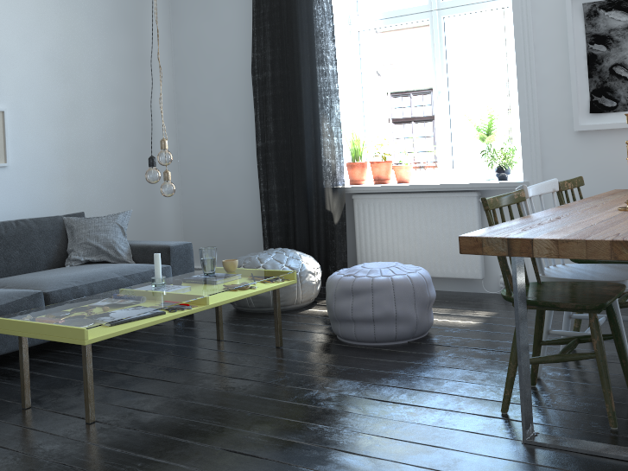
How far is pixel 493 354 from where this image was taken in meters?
3.80

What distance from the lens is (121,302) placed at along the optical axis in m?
9.90

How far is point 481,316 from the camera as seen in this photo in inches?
182

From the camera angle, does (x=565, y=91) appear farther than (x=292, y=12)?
No

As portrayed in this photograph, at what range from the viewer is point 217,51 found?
6300mm

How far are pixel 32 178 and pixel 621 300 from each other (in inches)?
158

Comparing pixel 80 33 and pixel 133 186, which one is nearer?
pixel 80 33

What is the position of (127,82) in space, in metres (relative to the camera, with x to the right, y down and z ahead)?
(-1.54, -1.26, 6.19)

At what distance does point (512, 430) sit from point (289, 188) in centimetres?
334

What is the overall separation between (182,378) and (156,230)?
296 cm

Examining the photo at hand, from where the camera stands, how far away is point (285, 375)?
3687 mm

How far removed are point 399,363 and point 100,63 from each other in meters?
3.63

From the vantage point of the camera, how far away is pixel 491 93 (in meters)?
5.48

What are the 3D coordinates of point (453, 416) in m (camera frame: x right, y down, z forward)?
(0.53, 0.68, 3.00)

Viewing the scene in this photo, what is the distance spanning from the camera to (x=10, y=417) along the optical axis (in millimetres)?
3331

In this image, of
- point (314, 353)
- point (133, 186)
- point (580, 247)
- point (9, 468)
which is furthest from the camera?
point (133, 186)

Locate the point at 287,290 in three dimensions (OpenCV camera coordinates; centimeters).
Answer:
(-17, 36, 507)

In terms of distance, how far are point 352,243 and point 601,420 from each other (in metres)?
3.19

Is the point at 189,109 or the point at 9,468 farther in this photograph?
the point at 189,109

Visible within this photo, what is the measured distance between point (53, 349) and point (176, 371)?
40.3 inches

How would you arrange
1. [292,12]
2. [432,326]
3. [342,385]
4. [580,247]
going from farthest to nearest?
[292,12] > [432,326] > [342,385] > [580,247]

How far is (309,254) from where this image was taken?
5861 millimetres

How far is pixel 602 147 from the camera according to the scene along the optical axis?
4625mm
